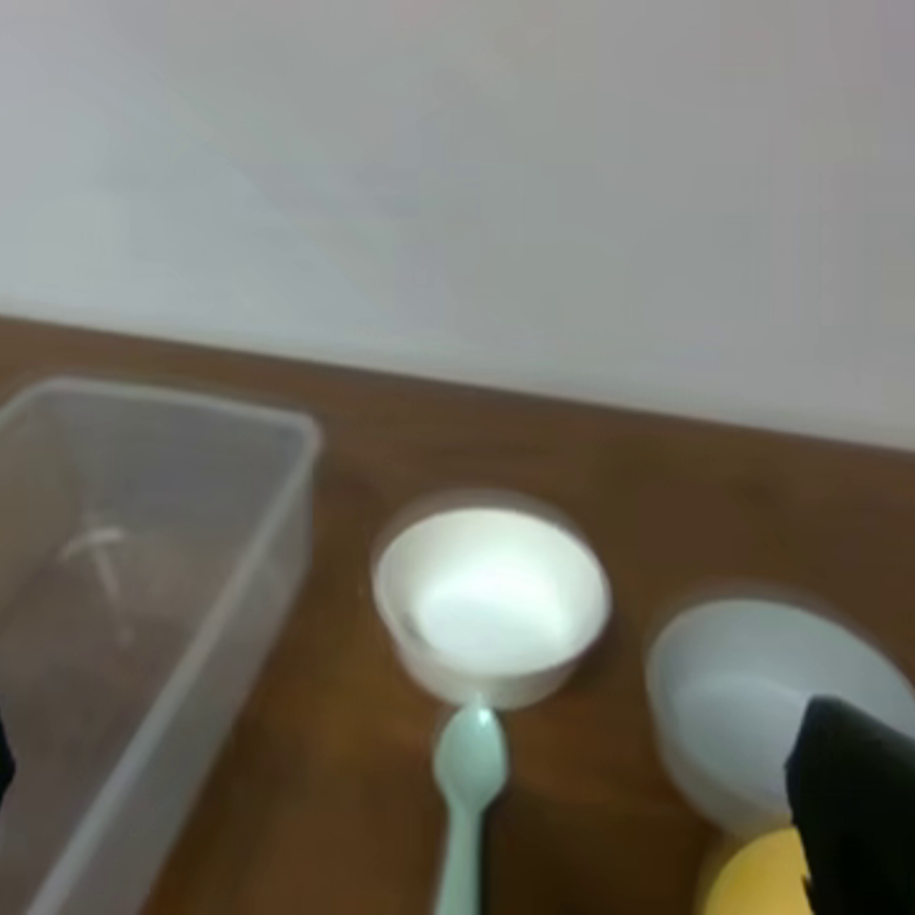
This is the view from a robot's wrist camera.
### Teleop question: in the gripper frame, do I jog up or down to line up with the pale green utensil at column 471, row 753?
down

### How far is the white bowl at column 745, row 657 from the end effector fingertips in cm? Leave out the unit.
37.9

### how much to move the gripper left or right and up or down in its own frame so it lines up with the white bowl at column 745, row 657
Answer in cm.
right: 18.1, down: 19.7

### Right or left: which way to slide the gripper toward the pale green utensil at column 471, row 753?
right

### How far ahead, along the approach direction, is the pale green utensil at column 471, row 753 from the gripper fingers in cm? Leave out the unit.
22.2

